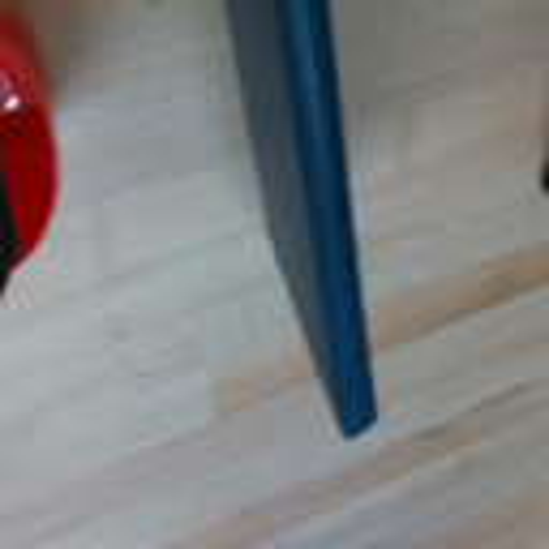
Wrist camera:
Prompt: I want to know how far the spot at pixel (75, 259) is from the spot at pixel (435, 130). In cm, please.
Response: About 25.6 centimeters, straight-line.

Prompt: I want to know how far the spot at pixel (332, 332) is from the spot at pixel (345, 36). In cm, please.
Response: About 17.8 centimeters, straight-line.

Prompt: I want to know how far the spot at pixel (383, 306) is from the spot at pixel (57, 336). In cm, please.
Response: About 23.9 centimeters, straight-line.

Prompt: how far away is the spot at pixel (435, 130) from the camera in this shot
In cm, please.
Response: It's about 38.3 centimeters away.

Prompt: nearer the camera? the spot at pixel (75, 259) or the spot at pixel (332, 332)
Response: The spot at pixel (332, 332) is in front.

